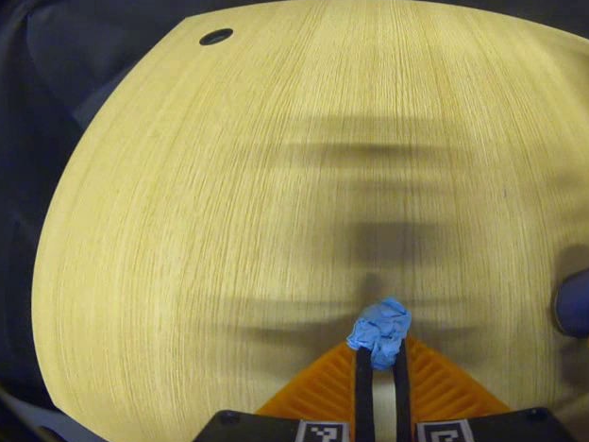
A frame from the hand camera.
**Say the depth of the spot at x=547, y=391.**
120 mm

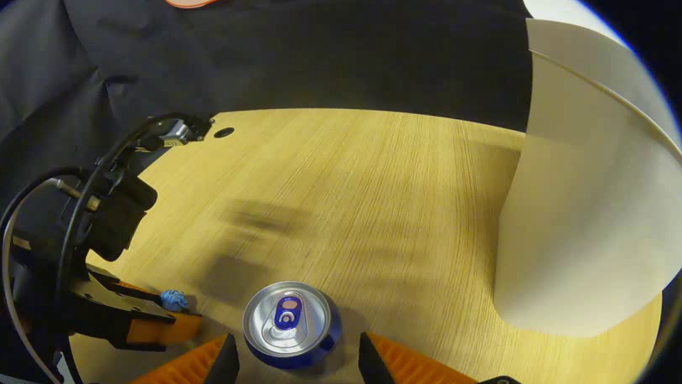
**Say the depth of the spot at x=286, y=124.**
570 mm

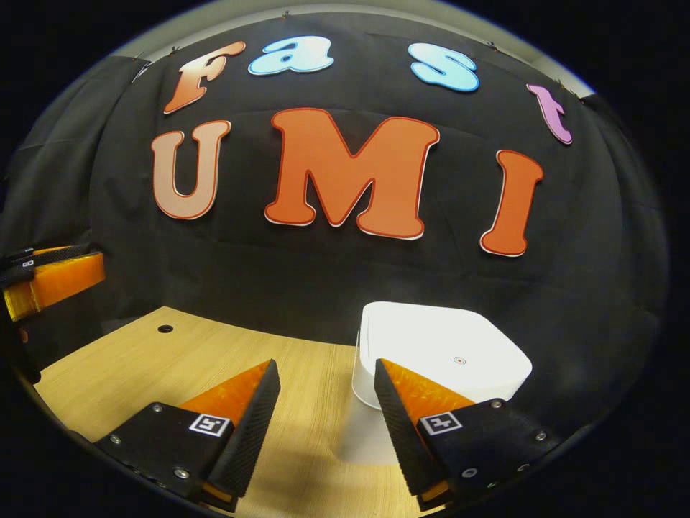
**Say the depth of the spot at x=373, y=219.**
462 mm

